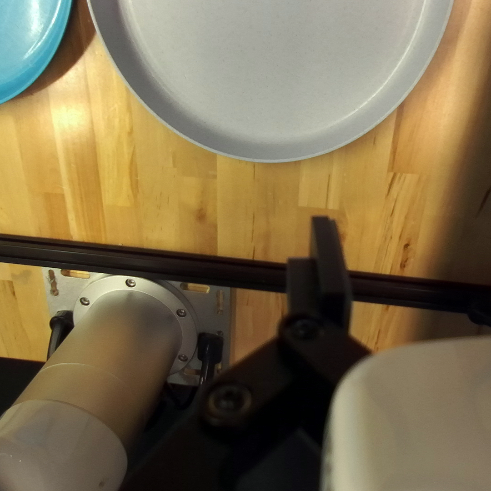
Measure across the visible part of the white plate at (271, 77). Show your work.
Physical size ≈ 21.3 cm
Edge pixels: (126, 80), (417, 80)
Apparent size = 417 − 126 = 291 px
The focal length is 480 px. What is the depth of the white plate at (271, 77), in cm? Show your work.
Distance = focal length × physical size ÷ apparent size = 480 × 21.3 ÷ 291 = 35.1 cm
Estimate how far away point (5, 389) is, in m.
0.57
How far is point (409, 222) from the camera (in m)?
0.41
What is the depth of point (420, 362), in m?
0.07
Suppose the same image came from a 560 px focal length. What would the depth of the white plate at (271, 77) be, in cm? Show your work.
Distance = focal length × physical size ÷ apparent size = 560 × 21.3 ÷ 291 = 41.0 cm
